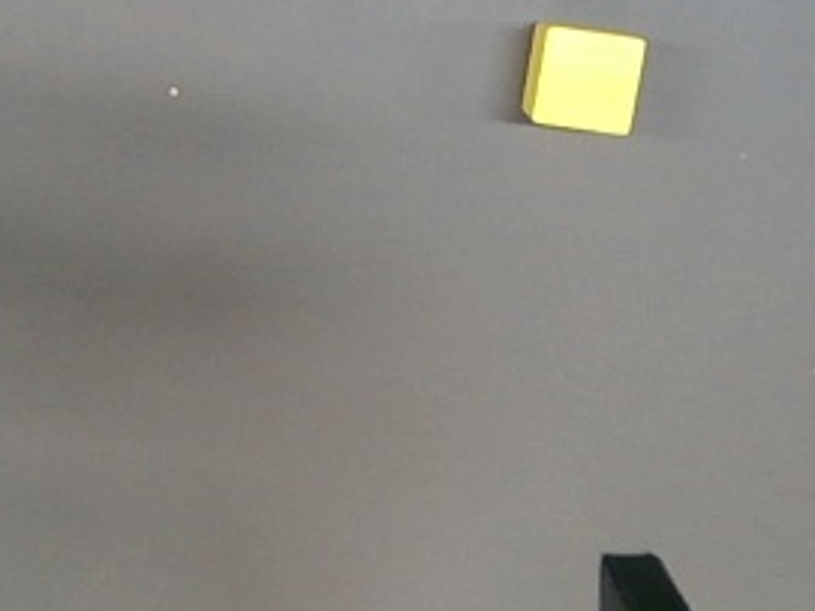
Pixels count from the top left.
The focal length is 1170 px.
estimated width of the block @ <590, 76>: 2.3 inches
